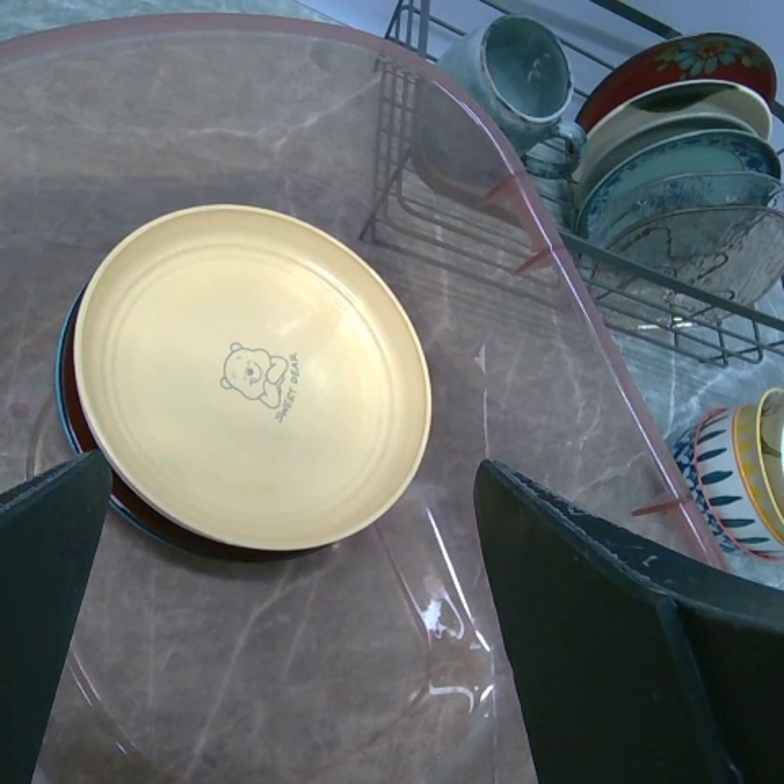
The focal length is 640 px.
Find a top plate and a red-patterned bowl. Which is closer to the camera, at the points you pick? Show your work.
Top plate: at (253, 379), depth ≈ 36.1 cm
Red-patterned bowl: at (711, 56), depth ≈ 49.1 cm
Comparison: 36.1 < 49.1
Closer: top plate
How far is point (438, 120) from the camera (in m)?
0.34
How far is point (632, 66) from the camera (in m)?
0.50
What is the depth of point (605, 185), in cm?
50.8
